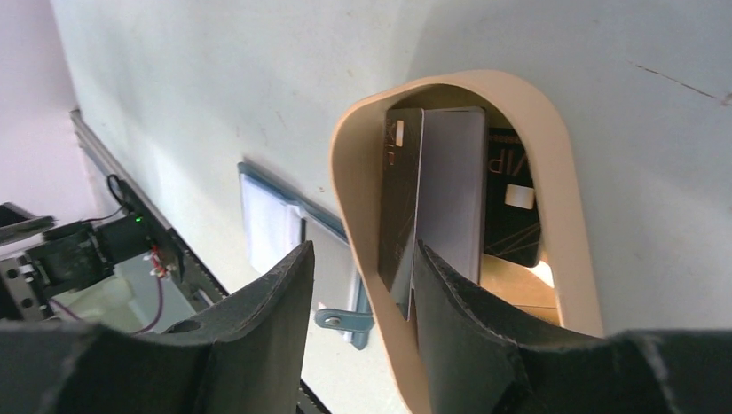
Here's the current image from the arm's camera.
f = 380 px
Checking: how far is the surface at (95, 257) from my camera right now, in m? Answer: Its depth is about 0.514 meters.
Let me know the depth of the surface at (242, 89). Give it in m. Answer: 0.293 meters, roughly.
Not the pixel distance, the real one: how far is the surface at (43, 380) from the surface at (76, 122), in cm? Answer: My estimate is 85.5 centimeters.
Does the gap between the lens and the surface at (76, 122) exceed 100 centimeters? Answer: Nope
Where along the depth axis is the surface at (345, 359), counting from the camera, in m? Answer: The surface at (345, 359) sits about 0.333 meters away.
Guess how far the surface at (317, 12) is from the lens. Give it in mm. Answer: 215 millimeters, roughly.
